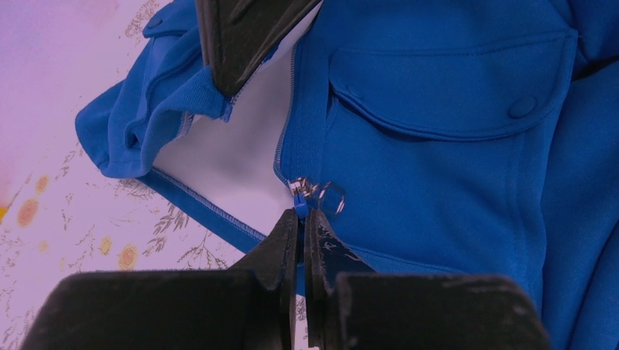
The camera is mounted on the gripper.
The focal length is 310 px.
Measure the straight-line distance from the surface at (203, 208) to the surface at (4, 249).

approx 0.316 m

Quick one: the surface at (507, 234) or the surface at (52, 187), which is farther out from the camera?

That's the surface at (52, 187).

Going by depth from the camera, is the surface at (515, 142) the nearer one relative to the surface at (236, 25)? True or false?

false

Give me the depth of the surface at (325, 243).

Around 0.100 m.

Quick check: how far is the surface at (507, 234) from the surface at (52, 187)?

Just about 0.504 m.

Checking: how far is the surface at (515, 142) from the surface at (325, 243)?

Somewhere around 0.151 m.

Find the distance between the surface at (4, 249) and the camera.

0.403 m.

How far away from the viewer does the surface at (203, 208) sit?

0.305 m or so.

